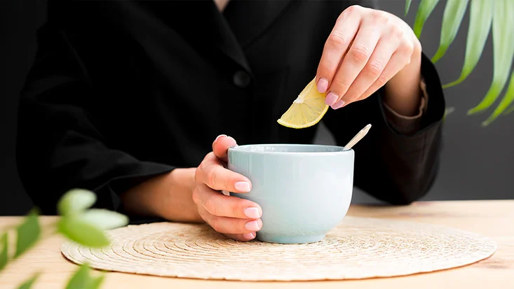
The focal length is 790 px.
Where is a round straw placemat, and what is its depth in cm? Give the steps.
Location: (285, 262)
Edge pixels: (64, 255), (496, 248)
Span in the image = sqrt((496 - 64)**2 + (255 - 248)**2) = 432 px
Physical span ~ 36.0 cm
Depth = focal length * physical span / span in the image = 790 * 36.0 / 432 = 65.8 cm
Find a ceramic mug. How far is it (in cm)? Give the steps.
Location: (296, 187)
Edge pixels: (228, 165), (348, 206)
Span in the image = sqrt((348 - 228)**2 + (206 - 165)**2) = 127 px
Physical span ~ 10.9 cm
Depth = focal length * physical span / span in the image = 790 * 10.9 / 127 = 67.8 cm
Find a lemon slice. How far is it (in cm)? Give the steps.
Location: (305, 108)
Edge pixels: (287, 127), (323, 92)
Span in the image = sqrt((323 - 287)**2 + (127 - 92)**2) = 50 px
Physical span ~ 4.7 cm
Depth = focal length * physical span / span in the image = 790 * 4.7 / 50 = 74.3 cm
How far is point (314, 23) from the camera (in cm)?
112.2
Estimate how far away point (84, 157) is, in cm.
90.4
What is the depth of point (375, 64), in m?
0.735
